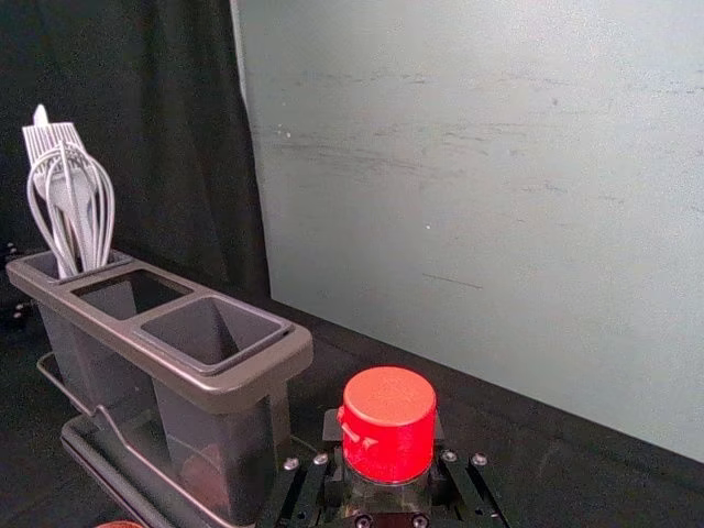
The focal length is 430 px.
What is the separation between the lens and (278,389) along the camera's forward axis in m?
0.193

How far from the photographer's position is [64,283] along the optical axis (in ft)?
0.856

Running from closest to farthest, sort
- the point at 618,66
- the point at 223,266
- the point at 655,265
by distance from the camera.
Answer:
the point at 618,66
the point at 655,265
the point at 223,266

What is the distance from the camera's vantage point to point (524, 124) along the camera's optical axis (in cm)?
61.1

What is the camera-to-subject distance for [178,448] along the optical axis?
23.0 centimetres

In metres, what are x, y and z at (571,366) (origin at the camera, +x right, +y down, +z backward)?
(0.351, 0.163, -0.687)

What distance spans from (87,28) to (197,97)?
8.11 inches

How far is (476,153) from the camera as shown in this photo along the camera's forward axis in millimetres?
665

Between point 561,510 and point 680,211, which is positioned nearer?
point 561,510

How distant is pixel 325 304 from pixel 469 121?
50.2cm

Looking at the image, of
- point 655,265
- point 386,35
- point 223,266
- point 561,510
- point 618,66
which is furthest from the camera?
point 223,266

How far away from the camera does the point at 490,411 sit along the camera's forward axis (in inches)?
15.33

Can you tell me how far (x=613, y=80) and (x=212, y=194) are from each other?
2.475ft

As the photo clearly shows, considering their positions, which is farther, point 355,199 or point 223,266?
point 223,266

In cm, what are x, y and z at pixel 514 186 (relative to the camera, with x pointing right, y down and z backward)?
(24.4, -11.8, -64.8)

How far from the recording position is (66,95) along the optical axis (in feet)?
2.470

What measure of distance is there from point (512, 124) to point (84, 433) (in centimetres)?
62.4

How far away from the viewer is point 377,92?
0.730m

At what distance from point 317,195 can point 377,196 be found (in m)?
0.146

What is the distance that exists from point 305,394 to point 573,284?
445mm

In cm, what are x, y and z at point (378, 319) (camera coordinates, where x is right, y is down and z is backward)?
(5.7, 11.3, -89.5)

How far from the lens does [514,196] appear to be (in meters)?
0.653

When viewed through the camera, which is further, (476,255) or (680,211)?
(476,255)
